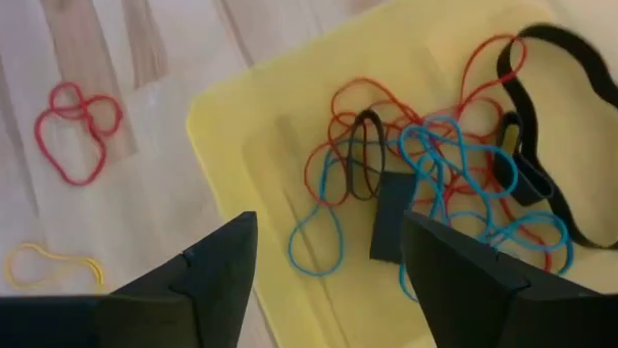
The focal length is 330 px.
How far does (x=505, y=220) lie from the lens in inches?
8.25

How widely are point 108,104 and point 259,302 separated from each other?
0.186 metres

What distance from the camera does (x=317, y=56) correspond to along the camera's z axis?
0.790 feet

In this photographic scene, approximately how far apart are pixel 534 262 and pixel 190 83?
0.262 meters

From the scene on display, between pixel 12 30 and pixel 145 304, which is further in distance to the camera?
pixel 12 30

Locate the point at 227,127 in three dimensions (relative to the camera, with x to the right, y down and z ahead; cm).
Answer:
(-5.8, -3.4, 23.9)

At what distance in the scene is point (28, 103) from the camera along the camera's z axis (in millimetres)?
258

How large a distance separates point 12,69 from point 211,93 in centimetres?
17.2

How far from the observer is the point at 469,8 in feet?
0.772

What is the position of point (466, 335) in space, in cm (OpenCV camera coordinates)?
(3.5, 3.6, 7.3)

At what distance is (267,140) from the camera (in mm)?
234

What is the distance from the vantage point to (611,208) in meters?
0.205

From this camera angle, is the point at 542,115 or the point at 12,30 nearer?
the point at 542,115

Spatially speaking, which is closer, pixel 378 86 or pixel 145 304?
pixel 145 304

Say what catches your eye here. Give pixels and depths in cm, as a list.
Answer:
- black block [390, 219]: 20.0 cm

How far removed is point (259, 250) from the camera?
0.223m

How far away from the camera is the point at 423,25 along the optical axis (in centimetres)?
23.7

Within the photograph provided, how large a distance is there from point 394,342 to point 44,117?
11.93 inches
